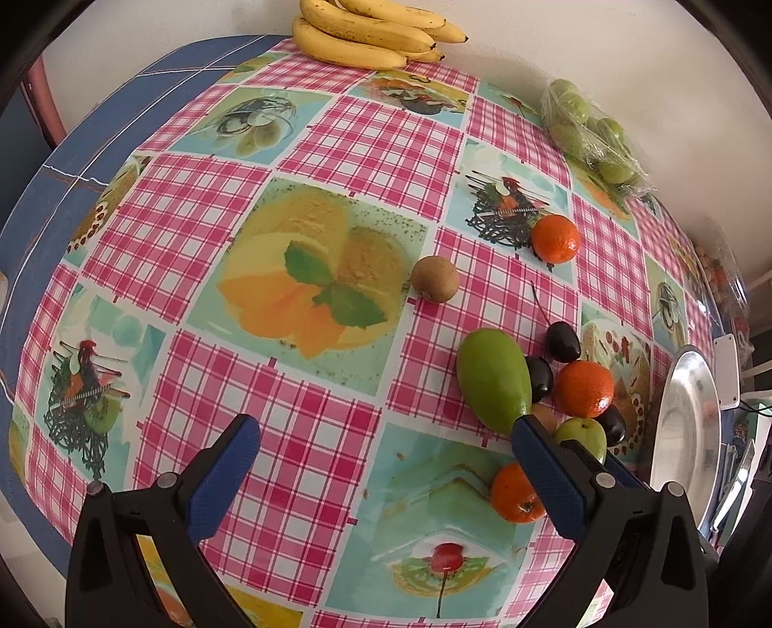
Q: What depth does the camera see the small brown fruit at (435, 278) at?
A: 152 millimeters
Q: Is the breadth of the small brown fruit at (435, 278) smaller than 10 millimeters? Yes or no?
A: no
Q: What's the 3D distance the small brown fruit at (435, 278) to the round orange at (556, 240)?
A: 101 millimeters
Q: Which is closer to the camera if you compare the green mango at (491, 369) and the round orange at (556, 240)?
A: the green mango
